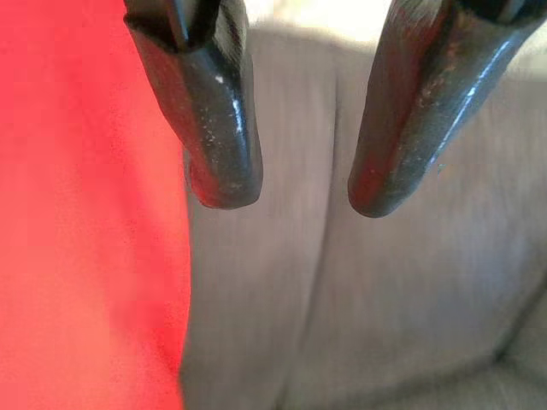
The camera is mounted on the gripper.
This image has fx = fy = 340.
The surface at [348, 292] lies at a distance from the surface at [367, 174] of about 36.2 cm.
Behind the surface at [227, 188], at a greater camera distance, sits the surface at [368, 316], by 36.9 cm.
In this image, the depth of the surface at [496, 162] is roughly 41.2 cm.
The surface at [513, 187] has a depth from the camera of 43.3 cm.
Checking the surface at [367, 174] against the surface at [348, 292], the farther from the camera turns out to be the surface at [348, 292].
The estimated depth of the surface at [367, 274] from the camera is 41.4 cm.
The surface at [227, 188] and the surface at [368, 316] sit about 42.0 cm from each other.
